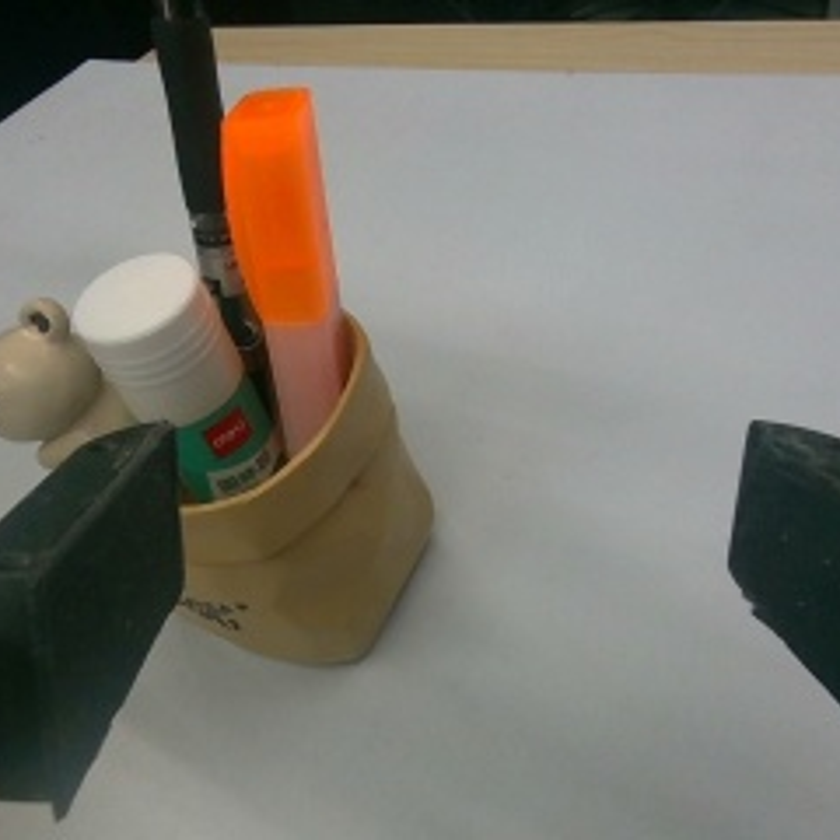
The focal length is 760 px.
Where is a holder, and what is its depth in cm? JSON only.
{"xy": [302, 551], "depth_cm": 16.0}
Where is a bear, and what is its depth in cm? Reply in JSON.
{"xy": [47, 397], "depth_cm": 15.4}
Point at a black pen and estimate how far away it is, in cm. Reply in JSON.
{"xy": [201, 117], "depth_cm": 15.0}
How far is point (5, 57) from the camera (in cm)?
124.4
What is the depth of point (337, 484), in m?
0.157
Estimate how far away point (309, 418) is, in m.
0.162
